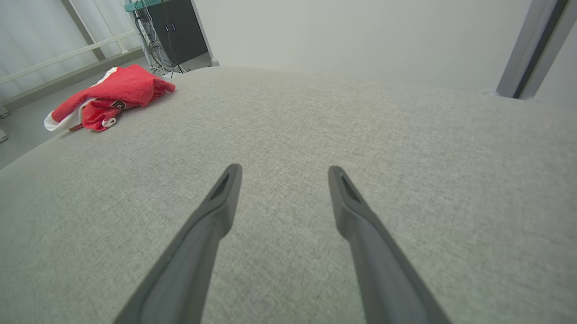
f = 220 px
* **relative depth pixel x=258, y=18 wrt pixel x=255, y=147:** 49.7 centimetres
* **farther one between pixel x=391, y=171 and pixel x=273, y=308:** pixel x=391, y=171
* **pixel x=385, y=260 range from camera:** 6.3 centimetres
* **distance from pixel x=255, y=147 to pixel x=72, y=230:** 15.4 centimetres
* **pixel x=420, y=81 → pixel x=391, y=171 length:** 47.5 centimetres
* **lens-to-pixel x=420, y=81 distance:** 51.5 centimetres
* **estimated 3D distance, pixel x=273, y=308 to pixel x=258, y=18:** 79.3 centimetres
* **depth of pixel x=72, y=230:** 16.1 centimetres
